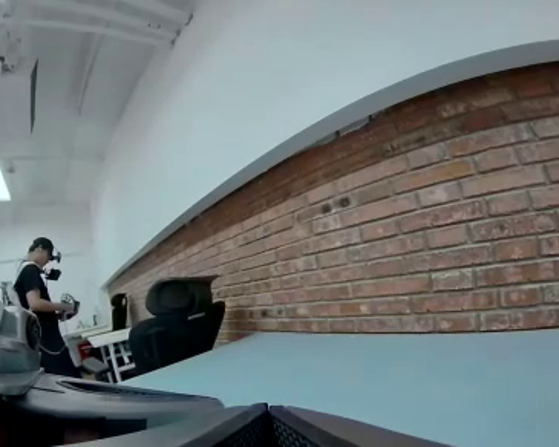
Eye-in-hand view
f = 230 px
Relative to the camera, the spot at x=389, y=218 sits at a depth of 25.7 in.
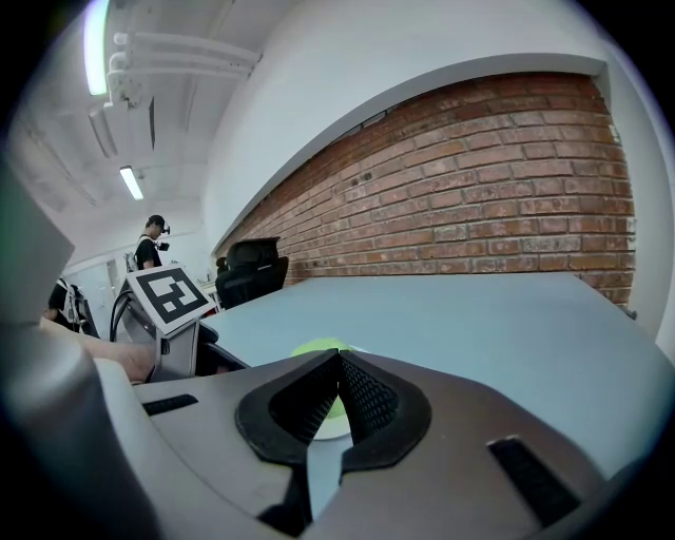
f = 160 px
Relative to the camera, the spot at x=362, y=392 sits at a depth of 3.1 in.
